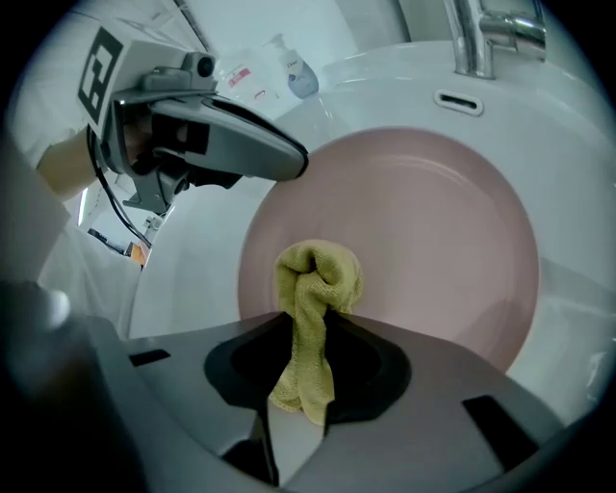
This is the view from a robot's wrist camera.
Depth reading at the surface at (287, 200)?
108 millimeters
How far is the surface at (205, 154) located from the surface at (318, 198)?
81 millimeters
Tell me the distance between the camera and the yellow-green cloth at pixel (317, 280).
94 millimeters
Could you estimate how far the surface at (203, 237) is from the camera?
276 millimeters
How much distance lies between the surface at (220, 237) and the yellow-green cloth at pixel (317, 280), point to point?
257 millimeters
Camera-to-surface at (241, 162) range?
75 millimeters
